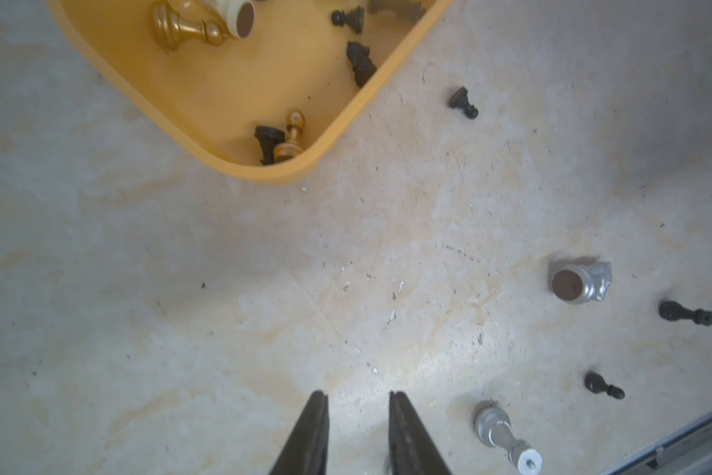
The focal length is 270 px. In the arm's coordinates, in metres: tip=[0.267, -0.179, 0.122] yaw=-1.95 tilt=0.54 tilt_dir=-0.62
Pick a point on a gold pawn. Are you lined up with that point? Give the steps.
Gold pawn: at (174, 29)
Where the gripper would land: (328, 322)
Gap right in the picture ≈ -0.103 m
Gap up in the picture ≈ 0.188 m
Picture right, in the arm's axes = (cos(yaw), sin(yaw)) = (cos(-1.95), sin(-1.95)) = (-0.370, -0.929)
Picture up, in the arm's axes = (-sin(yaw), cos(yaw)) = (0.929, -0.370)
Move = gap right × picture right + gap up × picture up = -0.103 × (-0.370, -0.929) + 0.188 × (0.929, -0.370) = (0.213, 0.026) m
New position = tip + move = (0.267, -0.179) + (0.213, 0.026) = (0.480, -0.153) m
Distance to move = √(0.213² + 0.026²) = 0.215 m
Lined up (within 0.02 m)? 0.215 ≥ 0.02, so no
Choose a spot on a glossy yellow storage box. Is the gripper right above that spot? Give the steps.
Glossy yellow storage box: at (209, 91)
Where the gripper would land: (328, 322)
Gap right in the picture ≈ -0.086 m
Gap up in the picture ≈ 0.159 m
Picture right, in the arm's axes = (cos(yaw), sin(yaw)) = (cos(-1.95), sin(-1.95)) = (-0.370, -0.929)
Picture up, in the arm's axes = (-sin(yaw), cos(yaw)) = (0.929, -0.370)
Move = gap right × picture right + gap up × picture up = -0.086 × (-0.370, -0.929) + 0.159 × (0.929, -0.370) = (0.180, 0.021) m
New position = tip + move = (0.267, -0.179) + (0.180, 0.021) = (0.447, -0.158) m
Distance to move = √(0.180² + 0.021²) = 0.181 m
Lined up (within 0.02 m)? 0.181 ≥ 0.02, so no
